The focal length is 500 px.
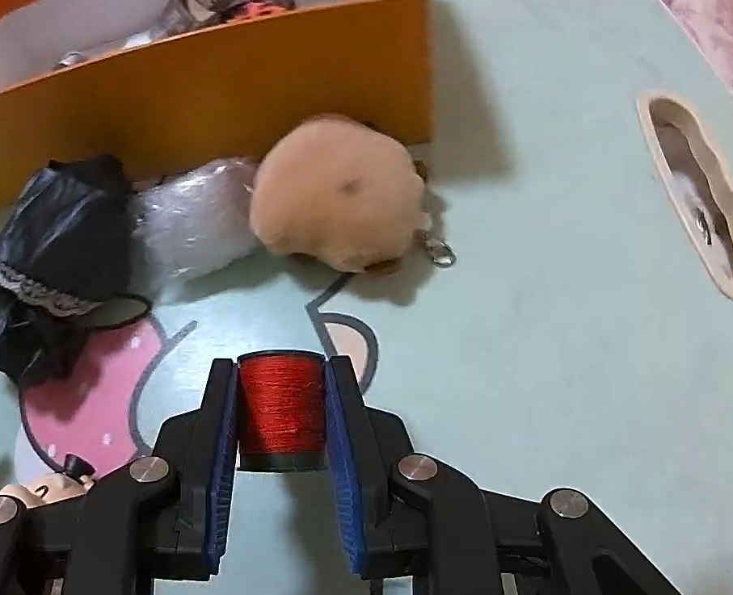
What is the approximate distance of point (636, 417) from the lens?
0.13 meters

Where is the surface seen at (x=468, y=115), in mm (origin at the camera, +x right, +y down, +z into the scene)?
(44, -73, 193)

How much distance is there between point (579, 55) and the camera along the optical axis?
8.08 inches

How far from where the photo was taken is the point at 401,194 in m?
0.15

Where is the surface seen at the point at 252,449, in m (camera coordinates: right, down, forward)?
(-0.024, 0.034, 0.105)

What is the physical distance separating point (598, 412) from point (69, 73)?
202 mm

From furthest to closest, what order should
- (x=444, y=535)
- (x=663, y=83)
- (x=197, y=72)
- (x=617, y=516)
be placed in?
(x=663, y=83)
(x=197, y=72)
(x=617, y=516)
(x=444, y=535)

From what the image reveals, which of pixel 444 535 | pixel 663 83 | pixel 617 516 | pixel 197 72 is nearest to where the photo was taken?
pixel 444 535

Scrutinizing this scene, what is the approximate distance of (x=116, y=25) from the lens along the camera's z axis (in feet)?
0.77

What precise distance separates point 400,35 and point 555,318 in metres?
0.10

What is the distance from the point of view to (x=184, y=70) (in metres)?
0.14

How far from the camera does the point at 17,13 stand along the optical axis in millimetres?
207

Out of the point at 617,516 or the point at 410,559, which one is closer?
the point at 410,559

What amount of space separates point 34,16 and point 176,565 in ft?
1.01

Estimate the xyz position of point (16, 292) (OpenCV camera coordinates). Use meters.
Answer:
(-0.112, 0.001, 0.132)

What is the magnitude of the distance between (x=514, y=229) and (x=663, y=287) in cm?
5.8

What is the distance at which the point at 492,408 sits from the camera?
0.462ft

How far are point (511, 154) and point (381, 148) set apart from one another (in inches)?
2.37

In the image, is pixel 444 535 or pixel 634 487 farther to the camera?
pixel 634 487

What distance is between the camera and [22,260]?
0.432ft

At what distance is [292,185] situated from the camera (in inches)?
5.74

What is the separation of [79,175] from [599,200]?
7.35 inches
